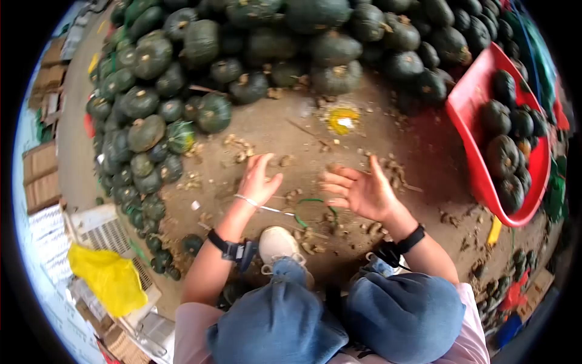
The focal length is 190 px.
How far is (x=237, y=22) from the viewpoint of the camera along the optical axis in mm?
237

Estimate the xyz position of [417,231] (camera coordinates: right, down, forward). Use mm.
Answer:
(225, 100, 289)

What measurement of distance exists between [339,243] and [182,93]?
23.89 inches

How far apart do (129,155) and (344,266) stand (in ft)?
2.347

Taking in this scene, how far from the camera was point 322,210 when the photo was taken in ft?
1.594

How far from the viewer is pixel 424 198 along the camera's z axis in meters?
0.445

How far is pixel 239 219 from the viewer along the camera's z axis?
1.103 feet

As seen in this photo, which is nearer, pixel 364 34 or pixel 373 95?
pixel 364 34

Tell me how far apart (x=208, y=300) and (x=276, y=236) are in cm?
26.2

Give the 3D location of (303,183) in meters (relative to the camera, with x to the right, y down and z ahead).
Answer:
(0.014, 0.014, 0.476)

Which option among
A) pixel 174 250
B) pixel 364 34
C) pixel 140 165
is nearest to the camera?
pixel 364 34

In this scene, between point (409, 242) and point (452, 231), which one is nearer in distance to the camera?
point (409, 242)

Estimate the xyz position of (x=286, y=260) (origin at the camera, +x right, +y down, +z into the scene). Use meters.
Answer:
(-0.028, 0.203, 0.426)

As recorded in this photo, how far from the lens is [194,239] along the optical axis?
0.501 meters

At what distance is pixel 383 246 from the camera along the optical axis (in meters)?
0.332

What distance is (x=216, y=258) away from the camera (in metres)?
0.285

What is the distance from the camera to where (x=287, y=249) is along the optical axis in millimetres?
475

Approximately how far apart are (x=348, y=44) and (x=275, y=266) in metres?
0.511

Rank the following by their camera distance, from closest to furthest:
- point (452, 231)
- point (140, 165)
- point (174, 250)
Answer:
point (140, 165), point (452, 231), point (174, 250)

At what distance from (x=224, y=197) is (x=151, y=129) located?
0.282 metres

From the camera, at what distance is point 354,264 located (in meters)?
0.509

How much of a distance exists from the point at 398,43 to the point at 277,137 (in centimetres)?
37.1

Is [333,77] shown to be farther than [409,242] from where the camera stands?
Yes
